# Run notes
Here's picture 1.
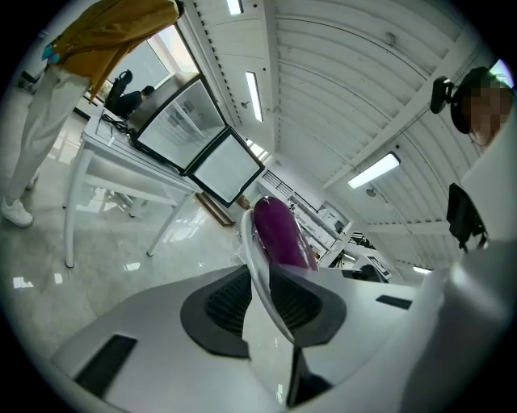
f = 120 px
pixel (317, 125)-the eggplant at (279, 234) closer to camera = The eggplant at (279, 234).
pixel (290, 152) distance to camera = 3.72 meters.
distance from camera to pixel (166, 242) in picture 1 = 1.18 meters.
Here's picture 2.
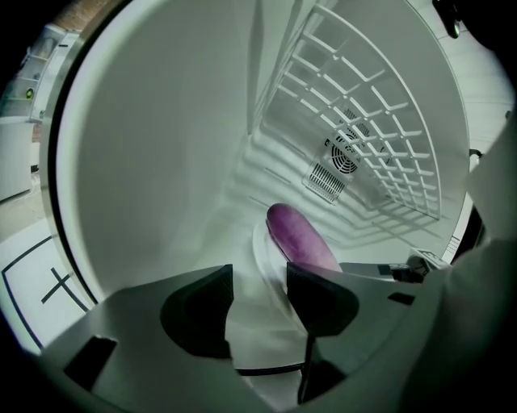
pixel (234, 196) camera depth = 0.23 meters.
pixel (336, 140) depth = 0.18 meters.
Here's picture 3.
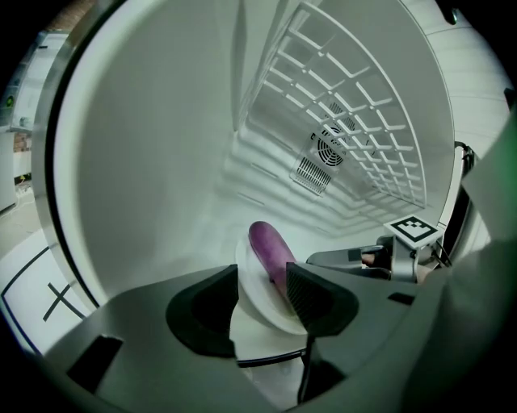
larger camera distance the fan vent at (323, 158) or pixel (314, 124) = The fan vent at (323, 158).
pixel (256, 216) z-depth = 0.26 meters.
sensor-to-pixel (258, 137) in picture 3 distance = 0.20 meters.
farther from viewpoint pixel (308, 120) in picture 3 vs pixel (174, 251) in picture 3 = Pixel (174, 251) in picture 3.
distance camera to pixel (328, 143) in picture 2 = 0.20 meters.
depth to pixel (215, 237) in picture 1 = 2.25 meters.
